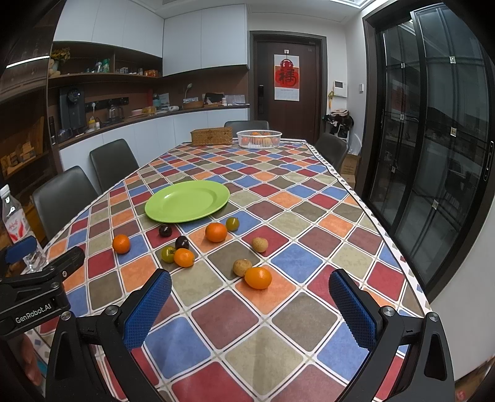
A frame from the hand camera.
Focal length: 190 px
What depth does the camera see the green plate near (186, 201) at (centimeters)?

48 cm

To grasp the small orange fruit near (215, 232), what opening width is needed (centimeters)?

4 cm

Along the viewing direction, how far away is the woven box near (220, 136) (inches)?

43 in

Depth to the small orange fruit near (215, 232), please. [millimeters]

331 mm

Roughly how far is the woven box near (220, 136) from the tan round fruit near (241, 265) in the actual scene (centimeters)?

99 cm

